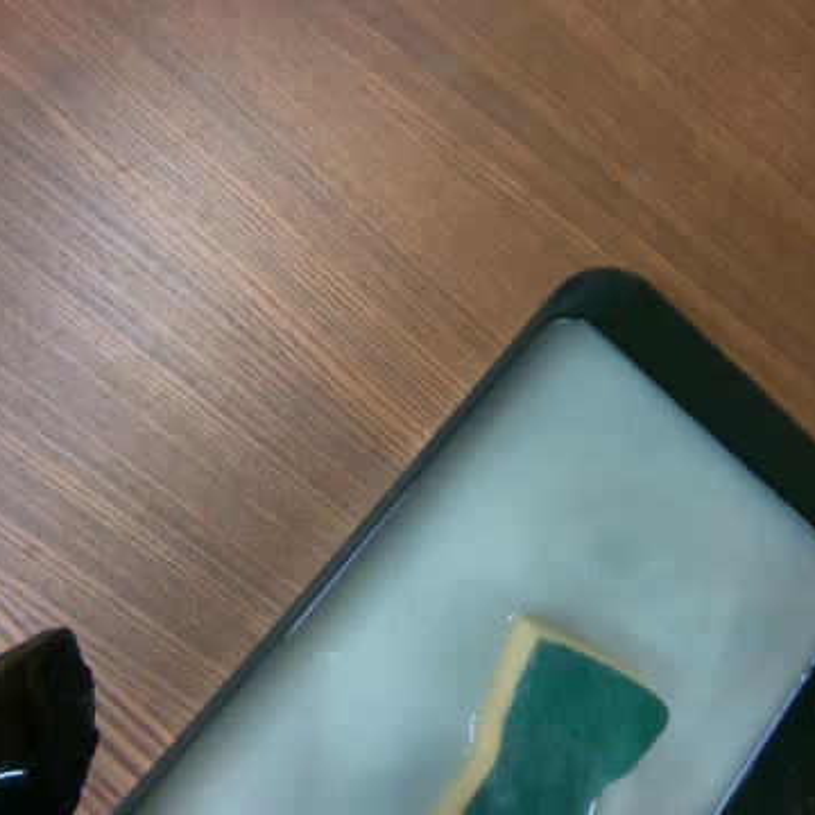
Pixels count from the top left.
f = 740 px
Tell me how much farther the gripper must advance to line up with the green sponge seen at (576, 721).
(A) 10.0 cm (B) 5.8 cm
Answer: (A) 10.0 cm
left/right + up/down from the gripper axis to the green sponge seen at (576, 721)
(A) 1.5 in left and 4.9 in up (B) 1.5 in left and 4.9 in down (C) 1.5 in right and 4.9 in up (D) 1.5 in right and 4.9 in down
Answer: (D) 1.5 in right and 4.9 in down
